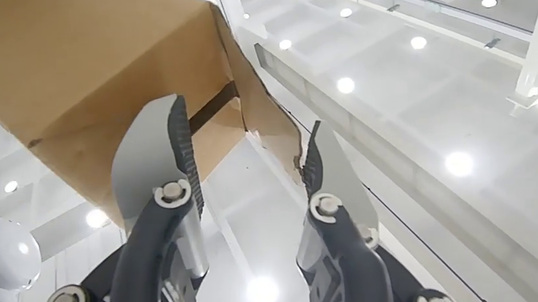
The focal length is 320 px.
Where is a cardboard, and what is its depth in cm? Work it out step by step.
Pixel: (64, 58)
Opposite edges: (50, 168), (205, 2)
Apparent size = √((205 − 50)² + (168 − 2)²) = 227 px
Actual size ≈ 7.9 cm
Distance = focal length × actual size / apparent size = 320 × 7.9 / 227 = 11.1 cm
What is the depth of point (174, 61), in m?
0.118
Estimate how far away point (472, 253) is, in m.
3.694
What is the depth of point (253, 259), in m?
4.739
